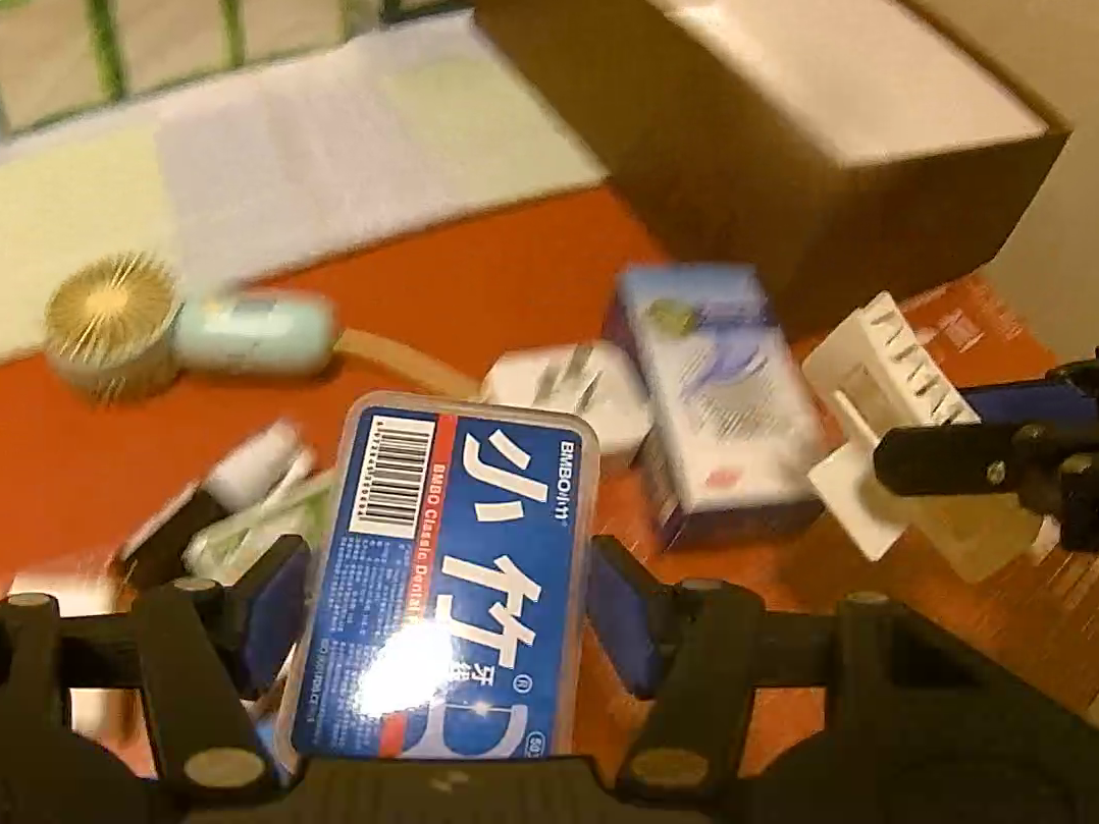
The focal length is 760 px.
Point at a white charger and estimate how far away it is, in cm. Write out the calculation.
Position in the image: (589, 378)
Opposite edges: (515, 352), (648, 430)
Size in pixels = sqrt((648 - 515)^2 + (430 - 352)^2) = 154 px
Physical size ≈ 6.2 cm
Depth = focal length * physical size / size in pixels = 760 * 6.2 / 154 = 30.6 cm
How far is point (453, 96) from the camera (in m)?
0.470
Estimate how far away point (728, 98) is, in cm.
30.8
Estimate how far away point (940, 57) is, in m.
0.405
